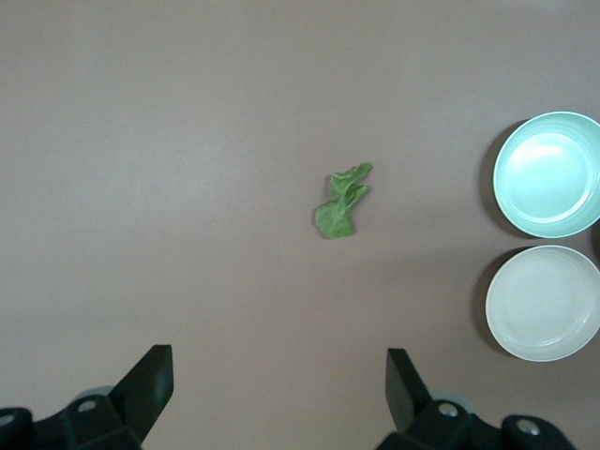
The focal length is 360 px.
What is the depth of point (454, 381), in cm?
63.3
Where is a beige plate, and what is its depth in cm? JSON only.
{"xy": [543, 302], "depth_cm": 60.9}
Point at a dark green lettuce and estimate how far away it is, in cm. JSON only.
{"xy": [341, 200], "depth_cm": 56.7}
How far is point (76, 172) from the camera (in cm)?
59.6
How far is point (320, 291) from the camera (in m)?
0.617
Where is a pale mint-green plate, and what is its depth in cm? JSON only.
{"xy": [548, 173], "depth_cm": 58.4}
